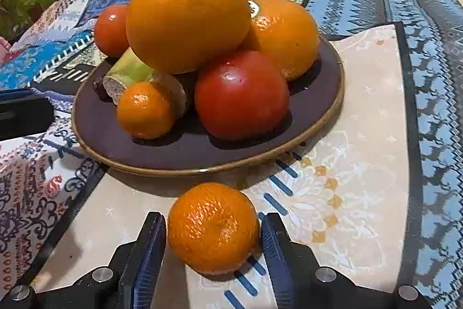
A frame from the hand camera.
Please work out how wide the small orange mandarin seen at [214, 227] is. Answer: About 1.4 inches, judging by the image.
